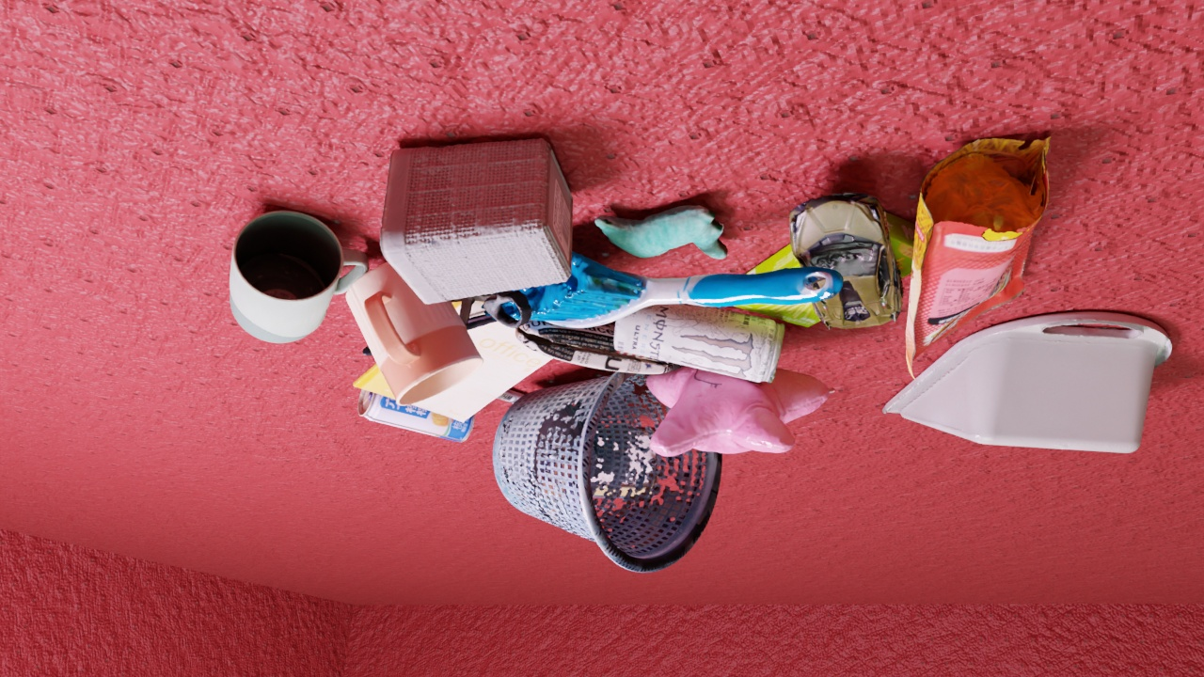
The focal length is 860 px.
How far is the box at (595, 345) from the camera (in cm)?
83.7
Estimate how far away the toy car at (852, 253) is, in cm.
64.3
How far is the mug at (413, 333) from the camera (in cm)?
73.2
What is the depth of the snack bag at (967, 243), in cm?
63.9
